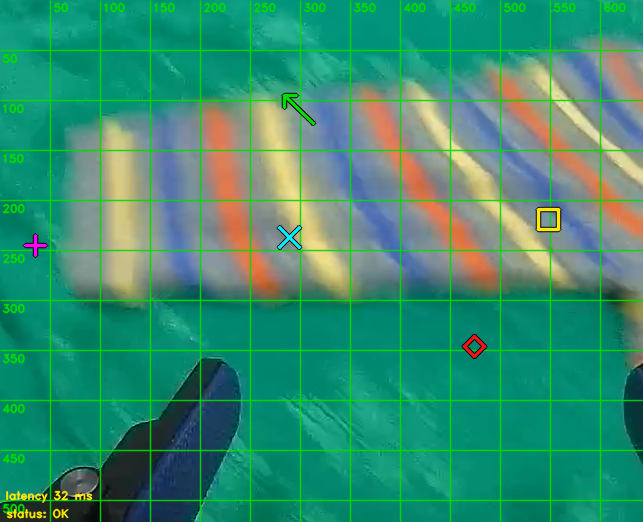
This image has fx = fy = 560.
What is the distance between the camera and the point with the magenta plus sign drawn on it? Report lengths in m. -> 0.232
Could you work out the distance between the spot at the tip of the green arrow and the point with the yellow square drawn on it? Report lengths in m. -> 0.141
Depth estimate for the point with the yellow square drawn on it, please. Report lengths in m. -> 0.227
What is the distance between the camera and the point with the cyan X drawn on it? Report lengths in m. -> 0.227
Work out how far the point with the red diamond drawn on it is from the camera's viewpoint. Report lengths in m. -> 0.203
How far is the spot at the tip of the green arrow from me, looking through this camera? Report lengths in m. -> 0.269
